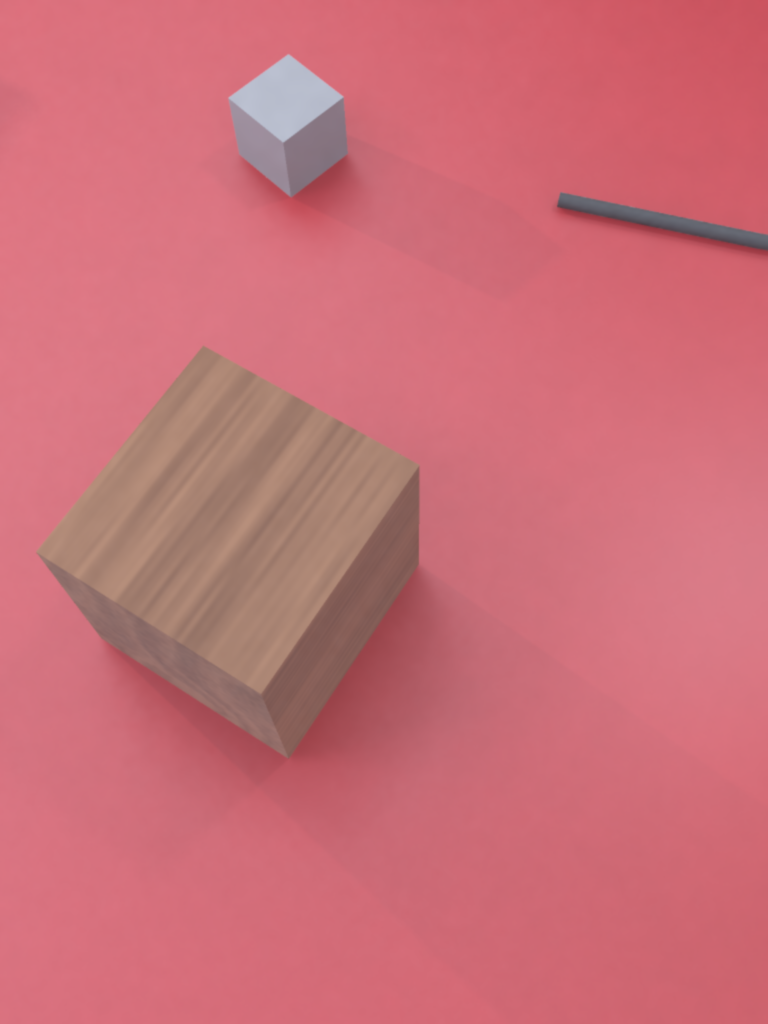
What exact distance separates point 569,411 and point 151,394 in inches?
4.55

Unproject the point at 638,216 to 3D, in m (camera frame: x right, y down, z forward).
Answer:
(0.074, -0.086, 0.345)

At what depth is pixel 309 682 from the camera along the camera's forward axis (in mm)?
265

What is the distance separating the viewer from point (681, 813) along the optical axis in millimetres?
278

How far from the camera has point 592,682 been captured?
29.1 cm

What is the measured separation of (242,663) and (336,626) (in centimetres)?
3.1

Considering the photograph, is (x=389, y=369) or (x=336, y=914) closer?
(x=336, y=914)

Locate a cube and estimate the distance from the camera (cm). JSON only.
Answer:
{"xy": [289, 125], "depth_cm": 33.7}

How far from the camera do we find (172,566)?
0.805 ft

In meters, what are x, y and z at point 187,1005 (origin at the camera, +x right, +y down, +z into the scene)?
(-0.044, 0.110, 0.263)

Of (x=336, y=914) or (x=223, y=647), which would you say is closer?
(x=223, y=647)

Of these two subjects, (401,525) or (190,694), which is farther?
(190,694)

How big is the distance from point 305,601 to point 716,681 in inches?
4.41

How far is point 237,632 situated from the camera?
0.239m

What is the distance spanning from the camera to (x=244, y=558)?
0.246 meters

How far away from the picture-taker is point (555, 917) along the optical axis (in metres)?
0.269

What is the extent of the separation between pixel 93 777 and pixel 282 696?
0.065m

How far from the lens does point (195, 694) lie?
0.937 ft
